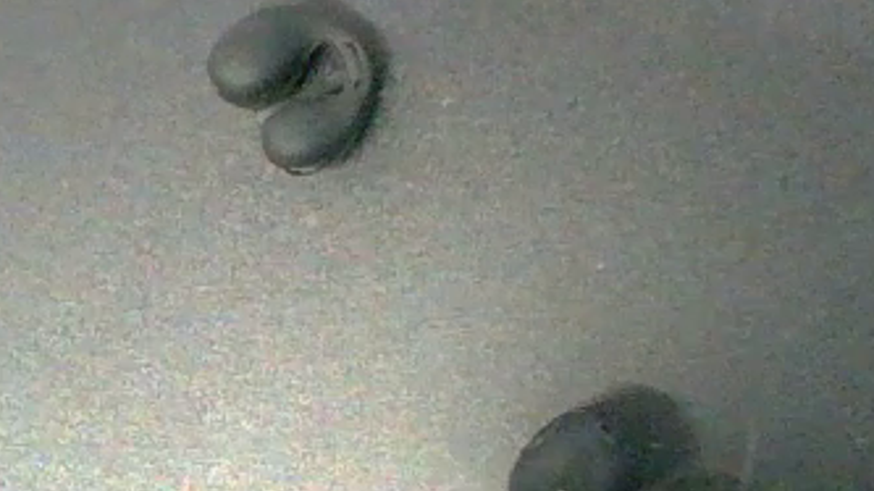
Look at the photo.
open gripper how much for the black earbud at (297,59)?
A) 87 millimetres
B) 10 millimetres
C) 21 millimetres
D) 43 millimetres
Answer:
C
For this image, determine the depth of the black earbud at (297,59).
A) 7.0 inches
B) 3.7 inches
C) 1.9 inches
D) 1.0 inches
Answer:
A
